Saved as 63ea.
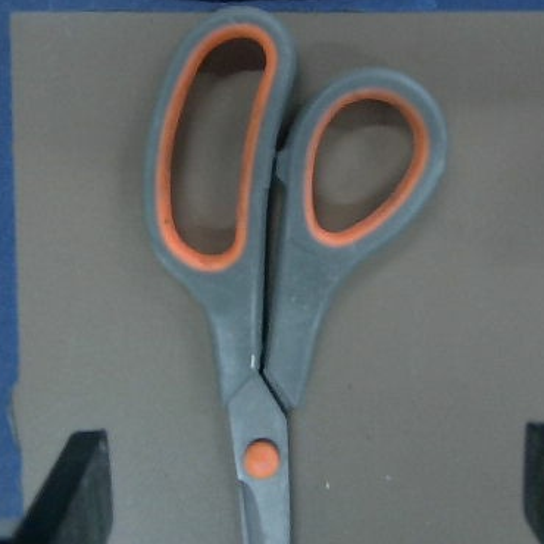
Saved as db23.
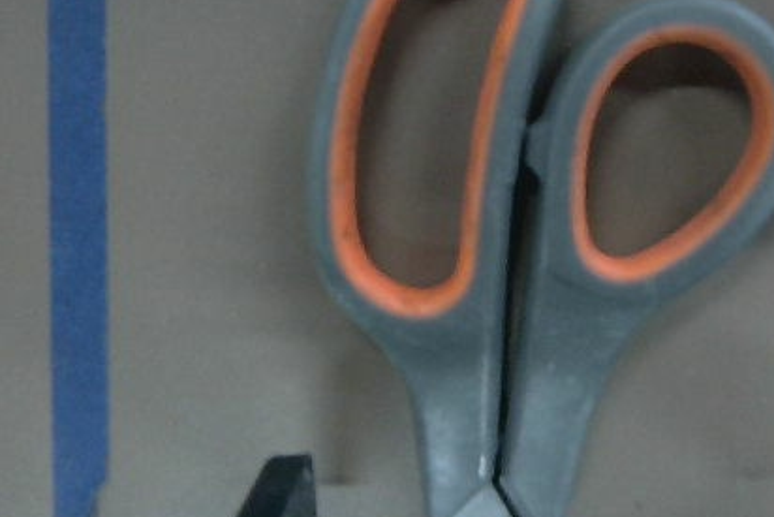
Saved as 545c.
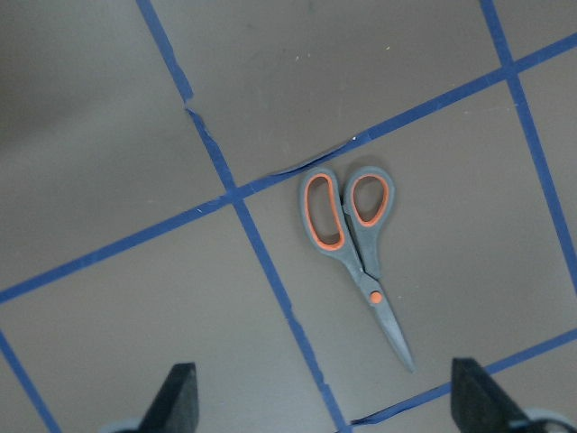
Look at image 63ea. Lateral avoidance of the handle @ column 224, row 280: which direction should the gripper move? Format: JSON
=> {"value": "right"}
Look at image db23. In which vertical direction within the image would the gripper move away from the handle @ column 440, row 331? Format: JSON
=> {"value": "down"}
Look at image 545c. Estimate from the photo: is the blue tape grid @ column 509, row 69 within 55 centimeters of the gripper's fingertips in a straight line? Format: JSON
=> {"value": true}
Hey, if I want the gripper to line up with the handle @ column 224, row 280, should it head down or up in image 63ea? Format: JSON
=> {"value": "up"}
